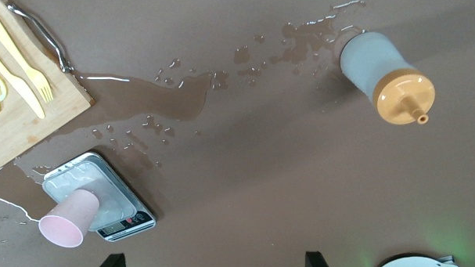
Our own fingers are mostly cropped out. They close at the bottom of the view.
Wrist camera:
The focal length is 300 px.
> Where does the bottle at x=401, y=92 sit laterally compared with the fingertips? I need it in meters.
right 0.167 meters
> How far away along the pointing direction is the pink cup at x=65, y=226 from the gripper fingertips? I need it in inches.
13.0 inches
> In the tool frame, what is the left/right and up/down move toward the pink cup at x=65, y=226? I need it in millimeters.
left 273 millimeters / down 114 millimeters
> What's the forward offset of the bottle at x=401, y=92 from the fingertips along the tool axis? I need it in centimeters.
13.1 centimeters
